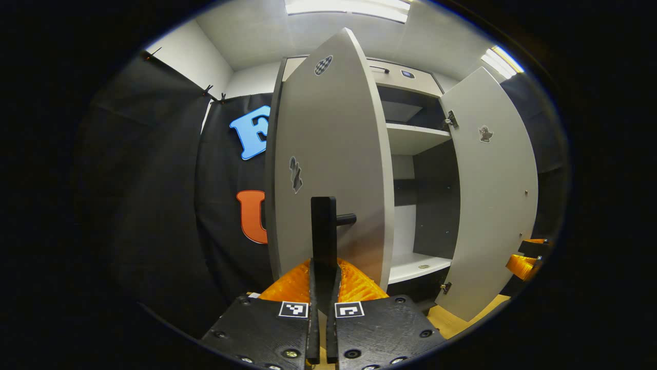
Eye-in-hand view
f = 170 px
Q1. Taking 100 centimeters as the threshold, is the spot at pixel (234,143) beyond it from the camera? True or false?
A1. False

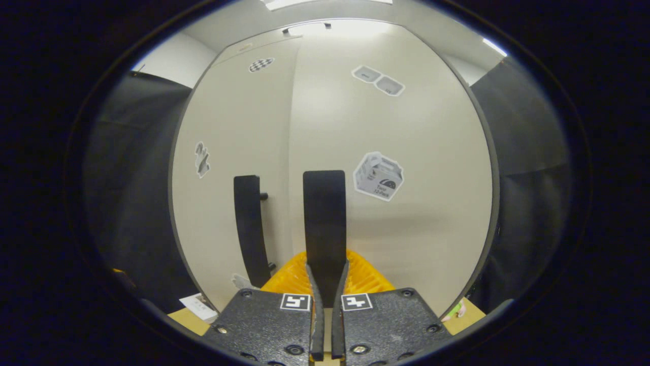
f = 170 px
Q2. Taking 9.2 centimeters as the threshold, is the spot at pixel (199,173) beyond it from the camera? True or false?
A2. True

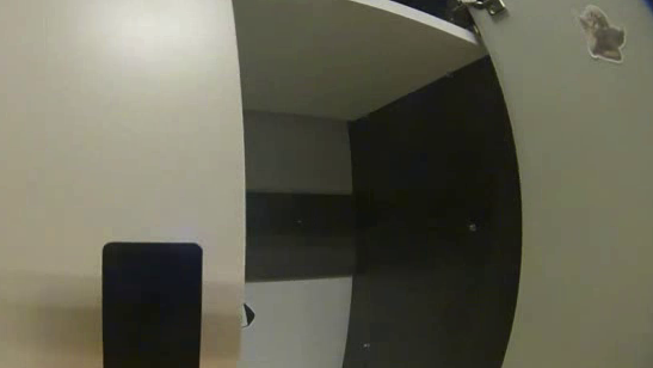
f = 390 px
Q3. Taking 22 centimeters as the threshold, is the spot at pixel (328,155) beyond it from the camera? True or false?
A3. True

